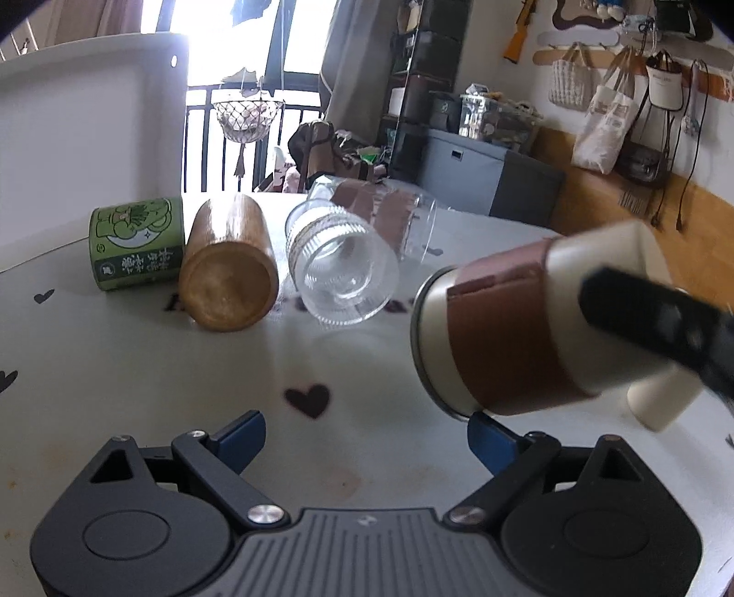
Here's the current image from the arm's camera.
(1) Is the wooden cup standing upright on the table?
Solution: No, the wooden cup is lying on its side.
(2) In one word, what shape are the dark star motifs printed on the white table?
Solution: Hearts
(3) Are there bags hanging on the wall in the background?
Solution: Yes, several bags are hanging on the wall at the right.
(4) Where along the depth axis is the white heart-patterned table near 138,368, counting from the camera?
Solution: The camera is 184 millimetres from the white heart-patterned table near 138,368.
